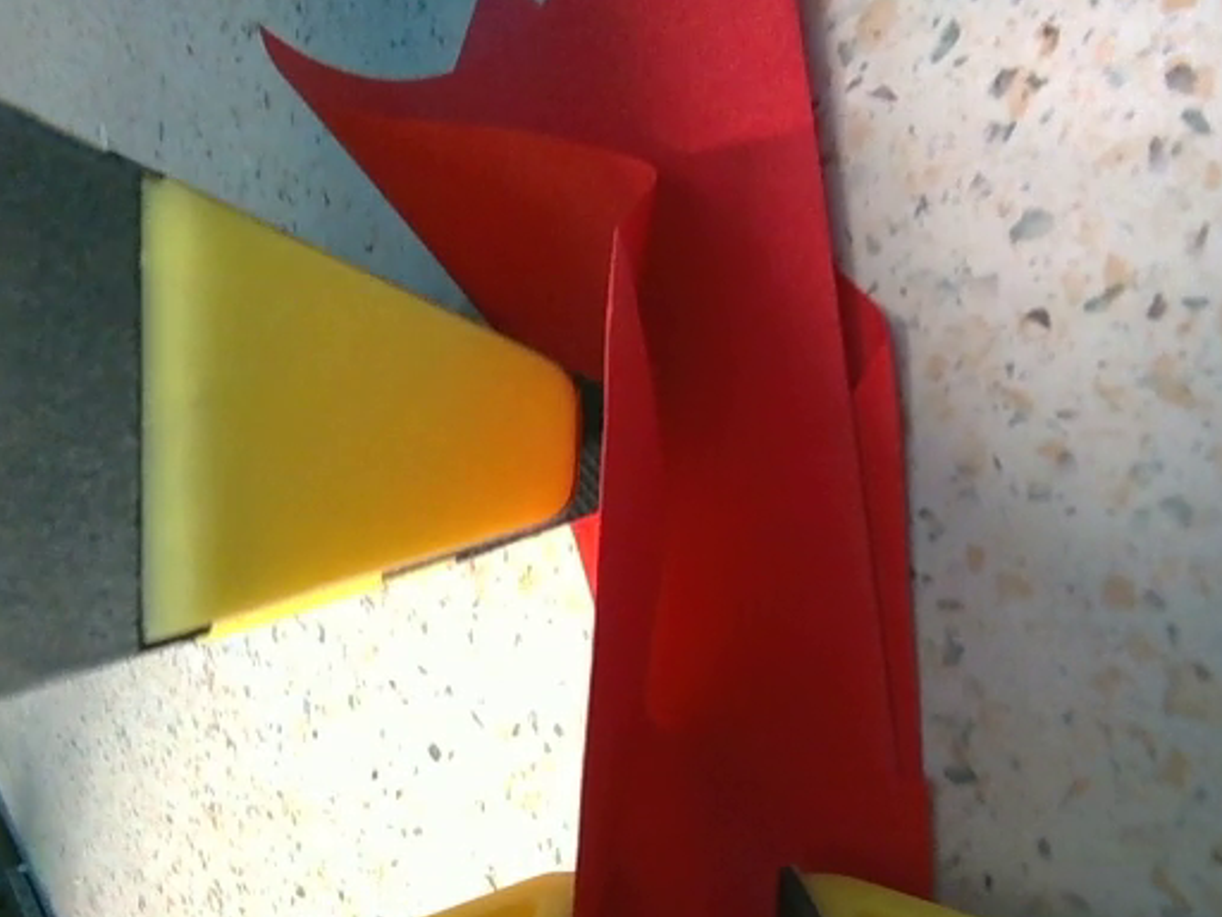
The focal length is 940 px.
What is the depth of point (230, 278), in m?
0.07
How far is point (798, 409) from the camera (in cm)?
9.7
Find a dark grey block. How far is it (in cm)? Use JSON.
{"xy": [20, 395], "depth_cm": 6.7}
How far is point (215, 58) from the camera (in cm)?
21.8
